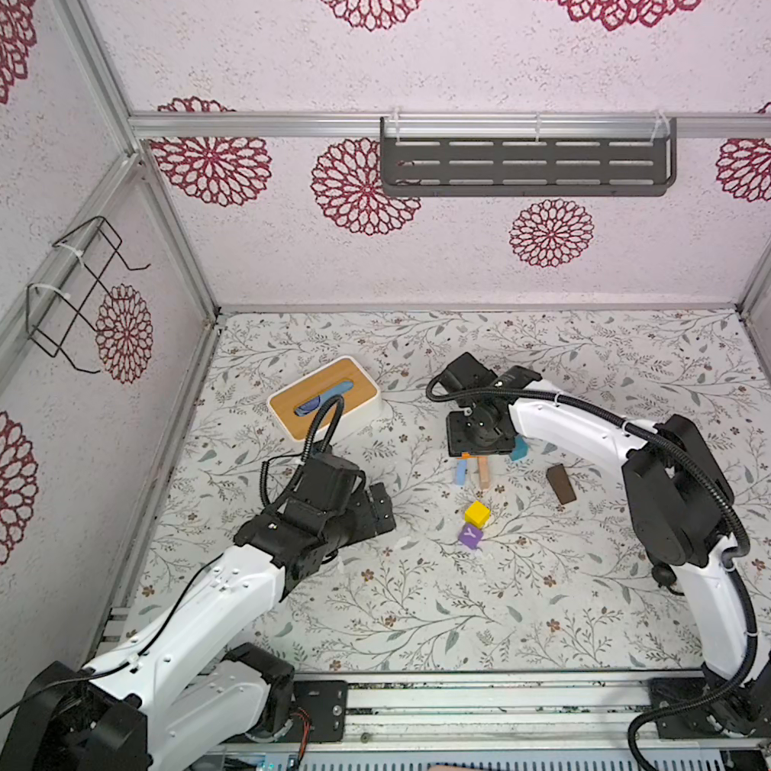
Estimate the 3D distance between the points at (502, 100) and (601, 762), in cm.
96.9
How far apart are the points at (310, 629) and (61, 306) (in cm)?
56.5
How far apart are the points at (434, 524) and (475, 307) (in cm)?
51.3
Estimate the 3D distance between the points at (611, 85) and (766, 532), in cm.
76.5
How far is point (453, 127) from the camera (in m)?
0.95
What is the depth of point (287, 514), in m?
0.66
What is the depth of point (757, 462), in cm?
100.3
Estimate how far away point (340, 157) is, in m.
1.01
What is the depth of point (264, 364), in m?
1.15
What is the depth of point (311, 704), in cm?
75.5
